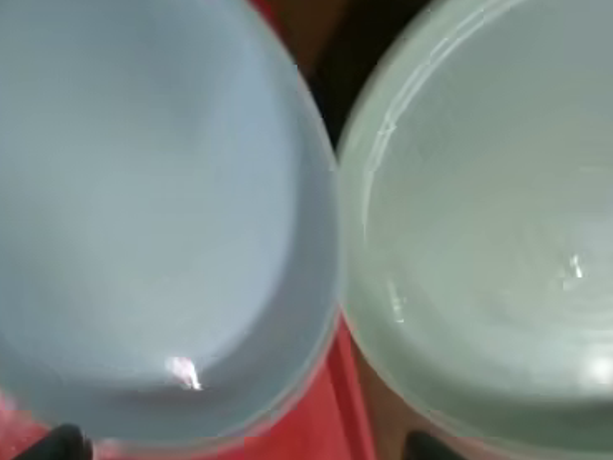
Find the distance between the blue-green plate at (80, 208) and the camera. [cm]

21.0 centimeters.

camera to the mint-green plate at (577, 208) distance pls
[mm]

195 millimeters.

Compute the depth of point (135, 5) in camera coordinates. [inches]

7.1 inches.

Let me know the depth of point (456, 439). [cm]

23.9 centimeters.

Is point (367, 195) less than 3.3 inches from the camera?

Nope.

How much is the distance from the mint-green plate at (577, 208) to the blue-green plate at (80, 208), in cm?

18.3 centimeters.

